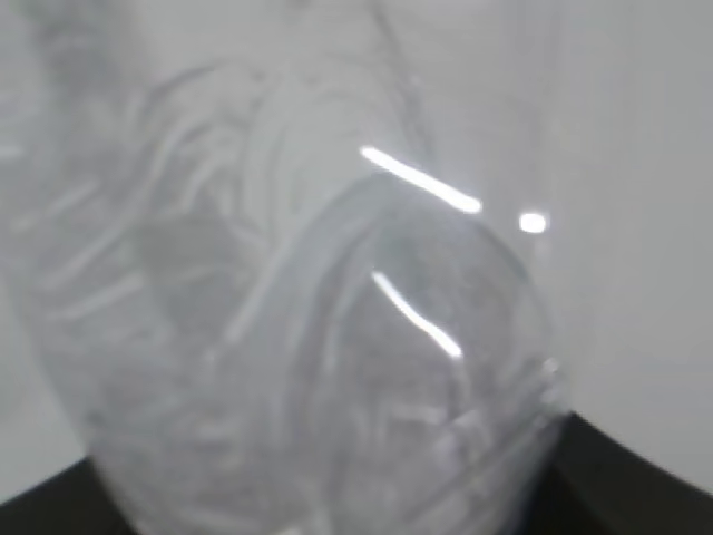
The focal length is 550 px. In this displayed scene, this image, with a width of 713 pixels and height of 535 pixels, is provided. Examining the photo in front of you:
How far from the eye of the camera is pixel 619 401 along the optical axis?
35.9 cm

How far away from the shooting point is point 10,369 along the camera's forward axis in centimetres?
25.0

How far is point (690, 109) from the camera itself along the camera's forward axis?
362mm

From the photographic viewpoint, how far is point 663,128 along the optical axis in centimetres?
36.4

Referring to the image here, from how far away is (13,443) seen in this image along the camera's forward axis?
0.25m

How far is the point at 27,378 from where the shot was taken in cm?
25.7

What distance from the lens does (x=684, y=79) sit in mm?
364

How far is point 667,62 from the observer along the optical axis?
1.206 ft

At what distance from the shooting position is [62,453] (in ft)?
0.89
